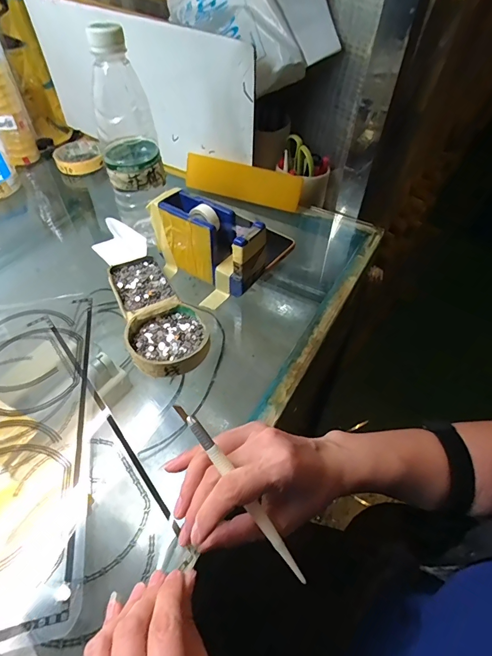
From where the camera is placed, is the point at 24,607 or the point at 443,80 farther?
the point at 443,80

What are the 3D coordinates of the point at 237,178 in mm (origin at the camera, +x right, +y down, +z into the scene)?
(-12, -226, 561)

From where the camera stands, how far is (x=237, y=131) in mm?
529

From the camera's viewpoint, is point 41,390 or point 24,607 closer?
point 24,607

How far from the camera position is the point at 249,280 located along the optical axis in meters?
0.429

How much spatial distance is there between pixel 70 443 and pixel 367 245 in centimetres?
43.0

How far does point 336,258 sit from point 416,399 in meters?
0.715

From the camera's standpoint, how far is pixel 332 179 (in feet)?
2.006

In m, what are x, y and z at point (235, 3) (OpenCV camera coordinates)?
(-0.013, -0.431, 0.494)

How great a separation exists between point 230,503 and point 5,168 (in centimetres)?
61.9

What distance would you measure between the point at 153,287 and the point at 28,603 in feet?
0.977

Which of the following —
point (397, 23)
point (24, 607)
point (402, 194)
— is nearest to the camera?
point (24, 607)

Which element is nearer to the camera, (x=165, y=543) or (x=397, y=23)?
(x=165, y=543)

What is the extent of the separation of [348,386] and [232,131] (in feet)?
2.833

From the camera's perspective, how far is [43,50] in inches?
25.07

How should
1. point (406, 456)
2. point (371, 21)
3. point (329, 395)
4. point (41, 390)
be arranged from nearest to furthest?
point (406, 456) < point (41, 390) < point (371, 21) < point (329, 395)

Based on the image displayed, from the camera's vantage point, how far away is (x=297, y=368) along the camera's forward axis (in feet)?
1.236

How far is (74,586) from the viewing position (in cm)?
23.8

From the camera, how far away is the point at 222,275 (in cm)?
42.3

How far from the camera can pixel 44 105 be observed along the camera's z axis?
0.695 m

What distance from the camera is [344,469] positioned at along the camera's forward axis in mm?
288

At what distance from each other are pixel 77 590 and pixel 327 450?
0.638 ft

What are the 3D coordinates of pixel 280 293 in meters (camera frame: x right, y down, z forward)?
(0.064, -0.064, 0.685)
